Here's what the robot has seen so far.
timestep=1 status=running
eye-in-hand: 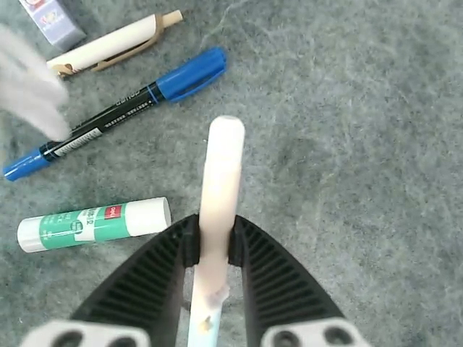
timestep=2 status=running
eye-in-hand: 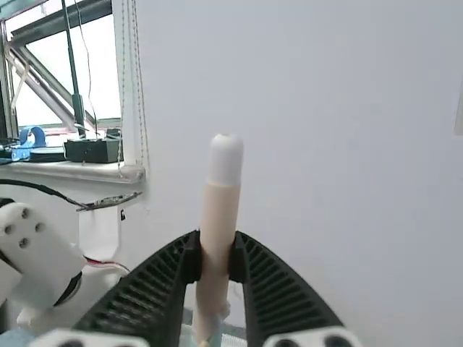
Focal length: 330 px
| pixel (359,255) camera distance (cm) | 46.4 |
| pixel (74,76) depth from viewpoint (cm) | 97.1 |
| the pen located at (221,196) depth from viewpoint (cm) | 12.1 |
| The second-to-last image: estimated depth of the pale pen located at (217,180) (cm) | 12.2 |
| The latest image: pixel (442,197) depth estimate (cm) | 40.9 |
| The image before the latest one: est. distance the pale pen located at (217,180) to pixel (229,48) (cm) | 10.5 |
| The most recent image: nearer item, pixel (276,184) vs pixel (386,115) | pixel (386,115) |
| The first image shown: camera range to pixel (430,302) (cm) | 20.7 |
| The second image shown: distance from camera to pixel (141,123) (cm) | 65.1 |
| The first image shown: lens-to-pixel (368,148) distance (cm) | 19.9 |
